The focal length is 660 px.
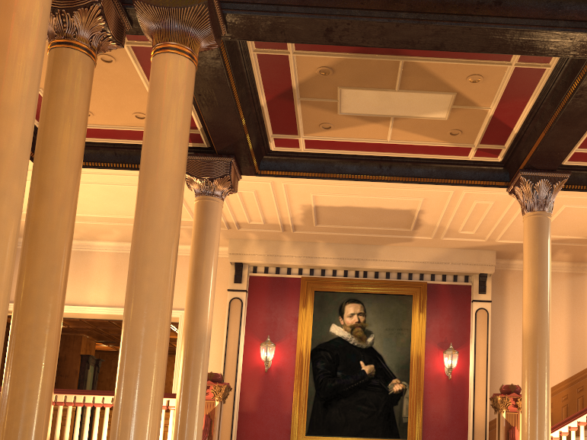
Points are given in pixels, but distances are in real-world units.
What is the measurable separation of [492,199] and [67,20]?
6.93m

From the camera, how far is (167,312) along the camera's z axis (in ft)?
16.7

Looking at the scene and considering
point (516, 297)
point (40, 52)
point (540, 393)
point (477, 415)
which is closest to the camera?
point (40, 52)

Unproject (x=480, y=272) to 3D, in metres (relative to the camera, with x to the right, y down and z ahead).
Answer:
(3.69, 1.00, 12.82)

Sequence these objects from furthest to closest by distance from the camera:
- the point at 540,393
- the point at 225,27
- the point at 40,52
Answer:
the point at 540,393 → the point at 225,27 → the point at 40,52

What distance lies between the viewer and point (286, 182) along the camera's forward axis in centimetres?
1049

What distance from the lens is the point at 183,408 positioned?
785 centimetres

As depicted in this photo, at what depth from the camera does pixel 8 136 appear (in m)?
4.64

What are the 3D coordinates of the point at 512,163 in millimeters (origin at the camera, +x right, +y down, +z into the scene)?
(2882, -755, 8823)

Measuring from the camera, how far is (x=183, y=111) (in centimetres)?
561

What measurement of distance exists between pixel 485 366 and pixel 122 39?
361 inches

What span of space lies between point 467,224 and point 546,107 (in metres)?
4.42

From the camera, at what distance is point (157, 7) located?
18.8 feet

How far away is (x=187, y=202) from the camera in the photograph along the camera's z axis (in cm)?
1163

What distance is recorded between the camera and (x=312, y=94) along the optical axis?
7839 mm

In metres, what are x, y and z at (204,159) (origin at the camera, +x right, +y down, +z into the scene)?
(-1.12, -0.73, 8.76)

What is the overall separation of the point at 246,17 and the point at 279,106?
2.05 metres

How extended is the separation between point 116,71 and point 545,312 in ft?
18.7

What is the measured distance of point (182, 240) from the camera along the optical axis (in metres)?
13.7

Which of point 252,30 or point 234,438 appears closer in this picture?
point 252,30

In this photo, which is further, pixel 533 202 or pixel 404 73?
pixel 533 202

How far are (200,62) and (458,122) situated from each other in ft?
10.3

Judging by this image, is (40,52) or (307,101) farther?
(307,101)
